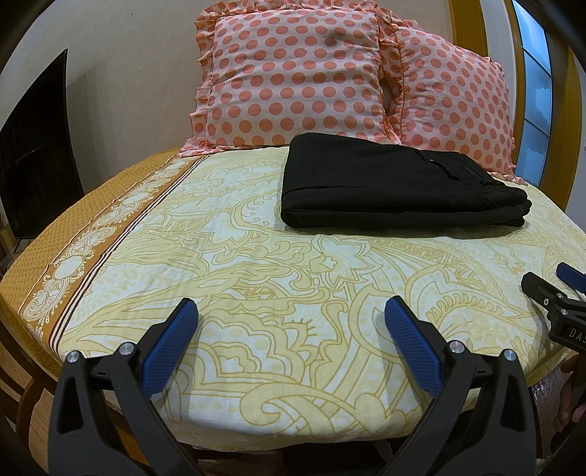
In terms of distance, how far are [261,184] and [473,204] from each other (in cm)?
23.9

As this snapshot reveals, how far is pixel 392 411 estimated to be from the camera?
0.227 feet

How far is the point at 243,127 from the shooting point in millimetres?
435

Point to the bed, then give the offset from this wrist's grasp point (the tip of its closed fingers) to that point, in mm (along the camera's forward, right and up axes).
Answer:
(256,278), offset (10, -22, 11)

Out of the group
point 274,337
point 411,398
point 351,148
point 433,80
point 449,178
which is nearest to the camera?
point 411,398

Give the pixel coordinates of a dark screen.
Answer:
(33,154)

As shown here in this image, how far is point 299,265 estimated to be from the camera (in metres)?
0.151

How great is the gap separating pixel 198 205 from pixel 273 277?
0.141m

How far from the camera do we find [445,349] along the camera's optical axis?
2.39 inches

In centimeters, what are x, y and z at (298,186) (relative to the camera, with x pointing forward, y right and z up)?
(20.0, 0.5, 4.9)

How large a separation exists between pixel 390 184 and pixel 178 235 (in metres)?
0.203

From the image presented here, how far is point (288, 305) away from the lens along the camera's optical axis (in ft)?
0.405

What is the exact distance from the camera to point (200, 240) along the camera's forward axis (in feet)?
0.577

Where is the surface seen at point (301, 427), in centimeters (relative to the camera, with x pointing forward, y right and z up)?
(6.8, 0.4, -7.5)

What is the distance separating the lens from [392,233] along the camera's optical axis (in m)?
0.182

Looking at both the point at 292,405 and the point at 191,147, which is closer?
the point at 292,405

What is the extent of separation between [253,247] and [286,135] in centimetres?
35.6

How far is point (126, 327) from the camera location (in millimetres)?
100

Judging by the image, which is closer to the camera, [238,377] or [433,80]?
[238,377]
